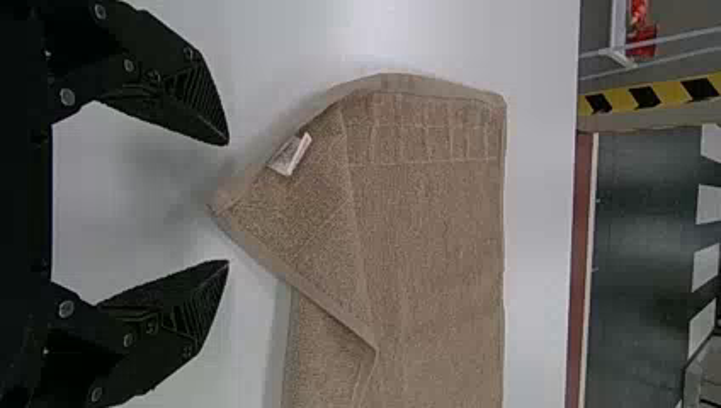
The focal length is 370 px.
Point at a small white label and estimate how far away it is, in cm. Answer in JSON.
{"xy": [291, 155], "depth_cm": 23.2}
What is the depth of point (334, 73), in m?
0.26
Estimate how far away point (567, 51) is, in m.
0.47
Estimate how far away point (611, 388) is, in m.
3.10
